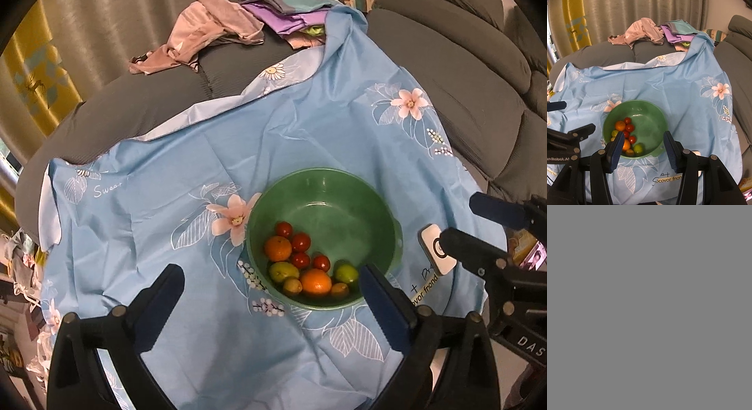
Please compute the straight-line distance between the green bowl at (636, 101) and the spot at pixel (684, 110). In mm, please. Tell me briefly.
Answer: Close to 216 millimetres.
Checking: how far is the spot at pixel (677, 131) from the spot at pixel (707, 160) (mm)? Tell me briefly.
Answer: It comes to 298 millimetres.
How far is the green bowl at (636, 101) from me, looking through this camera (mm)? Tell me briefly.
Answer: The depth is 345 millimetres.
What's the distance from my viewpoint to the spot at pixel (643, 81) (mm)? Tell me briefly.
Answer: 523 millimetres, roughly.
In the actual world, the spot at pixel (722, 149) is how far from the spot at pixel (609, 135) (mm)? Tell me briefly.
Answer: It's about 437 millimetres.
